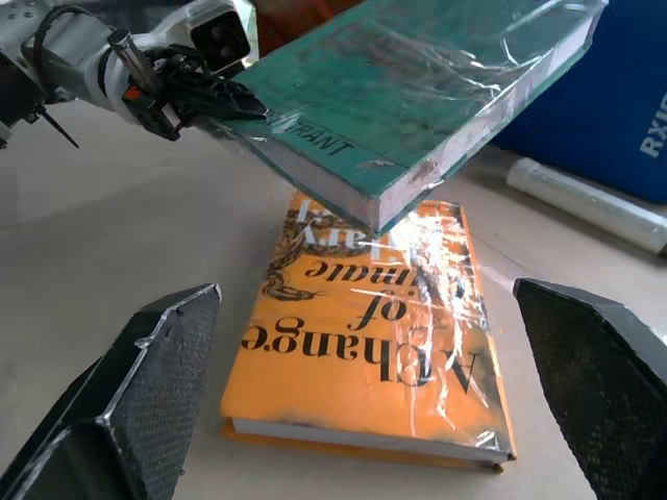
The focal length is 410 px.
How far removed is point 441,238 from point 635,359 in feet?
0.882

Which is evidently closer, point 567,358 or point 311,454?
point 567,358

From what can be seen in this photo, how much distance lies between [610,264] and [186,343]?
1.243ft

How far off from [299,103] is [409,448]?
8.09 inches

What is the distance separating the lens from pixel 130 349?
0.067 meters

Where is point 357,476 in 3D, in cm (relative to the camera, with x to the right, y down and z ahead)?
(1.6, 12.2, 22.1)

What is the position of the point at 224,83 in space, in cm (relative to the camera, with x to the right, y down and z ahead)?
(-6.4, -10.3, 25.5)

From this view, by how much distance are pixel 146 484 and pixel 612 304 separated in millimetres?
84

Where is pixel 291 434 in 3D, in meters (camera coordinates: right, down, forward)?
(-0.019, 0.096, 0.213)

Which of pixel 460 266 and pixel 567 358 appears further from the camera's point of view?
pixel 460 266

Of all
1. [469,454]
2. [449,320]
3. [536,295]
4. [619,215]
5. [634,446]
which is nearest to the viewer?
[634,446]

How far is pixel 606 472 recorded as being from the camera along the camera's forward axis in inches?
2.64

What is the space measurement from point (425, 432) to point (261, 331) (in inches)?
4.21

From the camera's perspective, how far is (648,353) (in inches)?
2.45

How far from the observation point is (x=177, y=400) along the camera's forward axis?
7.6 cm

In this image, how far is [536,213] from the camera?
403 millimetres

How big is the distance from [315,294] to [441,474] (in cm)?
12.6

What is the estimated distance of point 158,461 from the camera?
0.221 ft

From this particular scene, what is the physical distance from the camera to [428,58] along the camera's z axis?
259 millimetres

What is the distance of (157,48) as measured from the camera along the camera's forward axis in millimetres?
280

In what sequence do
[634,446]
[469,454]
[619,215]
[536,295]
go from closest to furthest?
[634,446], [536,295], [469,454], [619,215]

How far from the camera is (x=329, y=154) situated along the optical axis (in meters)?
0.216
